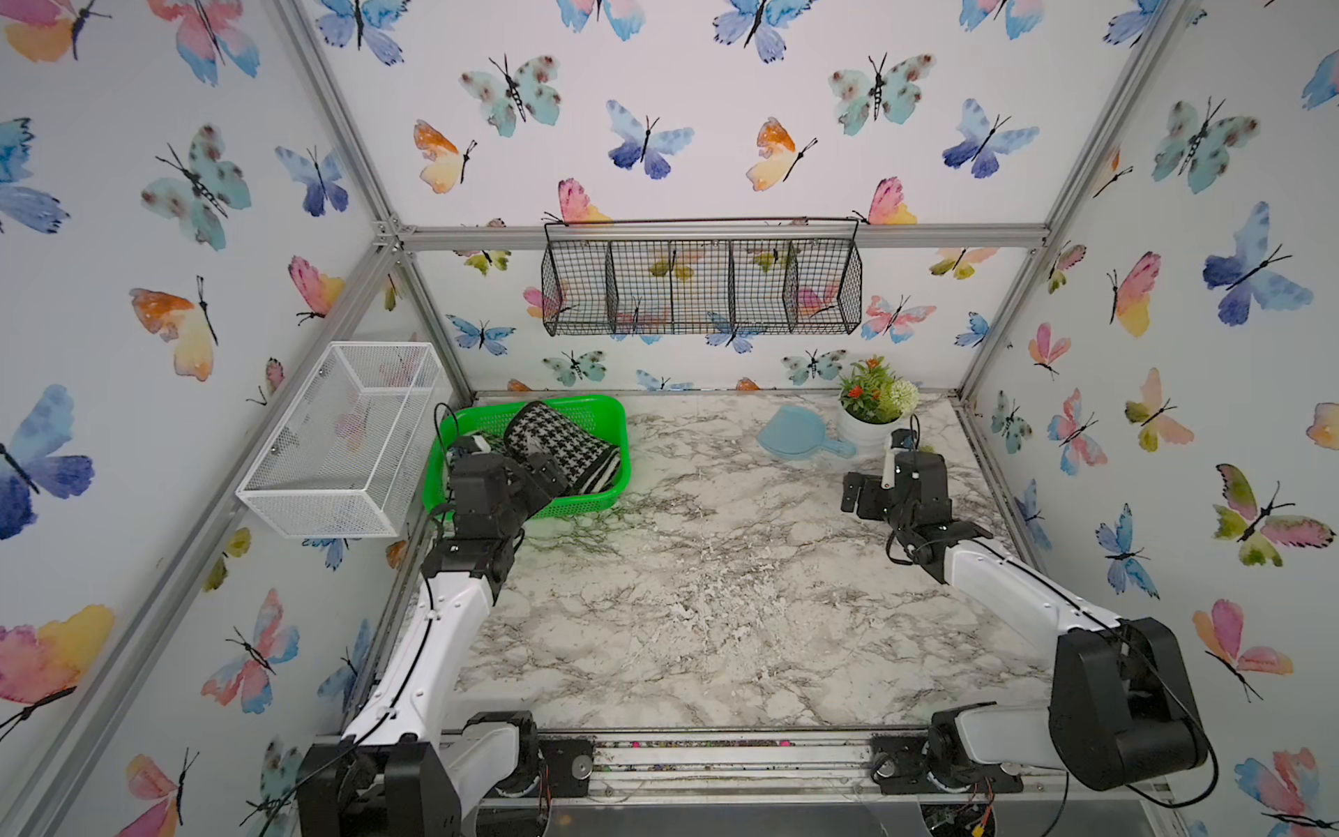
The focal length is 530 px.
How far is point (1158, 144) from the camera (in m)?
0.748
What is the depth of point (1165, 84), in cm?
74.9
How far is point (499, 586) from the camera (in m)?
0.588
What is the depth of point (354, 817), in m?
0.413
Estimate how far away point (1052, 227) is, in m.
0.932
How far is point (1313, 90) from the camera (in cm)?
56.3
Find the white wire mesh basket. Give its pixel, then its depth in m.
(351, 460), 0.619 m
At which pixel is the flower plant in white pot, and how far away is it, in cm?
(873, 402), 100.8 cm
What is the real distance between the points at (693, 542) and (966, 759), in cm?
52.1
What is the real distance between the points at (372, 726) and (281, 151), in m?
0.775
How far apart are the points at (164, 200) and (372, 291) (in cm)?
29.6
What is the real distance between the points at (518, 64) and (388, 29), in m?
0.175
